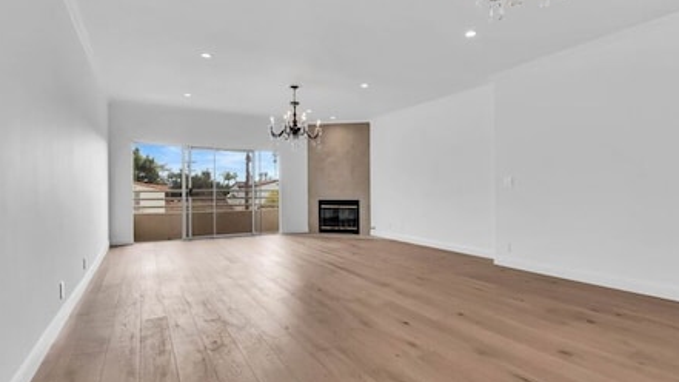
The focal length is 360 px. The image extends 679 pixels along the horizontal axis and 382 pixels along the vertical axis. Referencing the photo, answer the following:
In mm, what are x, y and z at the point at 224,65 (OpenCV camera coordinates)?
(-1505, -1678, 4892)

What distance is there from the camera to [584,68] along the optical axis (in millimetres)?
4022

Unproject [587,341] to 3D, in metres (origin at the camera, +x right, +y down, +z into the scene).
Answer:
(1.77, 1.06, 2.44)

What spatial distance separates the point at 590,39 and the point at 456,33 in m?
1.56

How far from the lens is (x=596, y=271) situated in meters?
3.92

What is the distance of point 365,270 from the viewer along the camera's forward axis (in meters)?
4.79

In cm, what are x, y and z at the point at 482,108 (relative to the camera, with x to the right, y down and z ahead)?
(238, -136, 571)

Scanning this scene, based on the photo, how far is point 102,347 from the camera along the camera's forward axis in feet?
8.51

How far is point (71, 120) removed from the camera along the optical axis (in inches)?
137

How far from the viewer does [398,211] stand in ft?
25.2

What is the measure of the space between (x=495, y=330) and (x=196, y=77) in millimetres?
5135

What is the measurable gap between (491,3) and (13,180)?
356 centimetres

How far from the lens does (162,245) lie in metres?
7.29

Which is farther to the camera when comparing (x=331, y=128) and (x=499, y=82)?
(x=331, y=128)

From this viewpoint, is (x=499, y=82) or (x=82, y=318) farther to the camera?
(x=499, y=82)

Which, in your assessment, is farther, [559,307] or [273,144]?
[273,144]

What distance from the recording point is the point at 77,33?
3689 mm

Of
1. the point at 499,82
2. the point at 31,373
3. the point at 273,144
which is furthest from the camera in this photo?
the point at 273,144

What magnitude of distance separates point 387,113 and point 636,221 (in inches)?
206

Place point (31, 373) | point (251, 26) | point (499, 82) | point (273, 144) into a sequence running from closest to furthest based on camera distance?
point (31, 373), point (251, 26), point (499, 82), point (273, 144)

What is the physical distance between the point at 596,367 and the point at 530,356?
1.19 feet

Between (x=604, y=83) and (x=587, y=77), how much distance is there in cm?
22

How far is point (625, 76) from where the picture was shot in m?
3.64
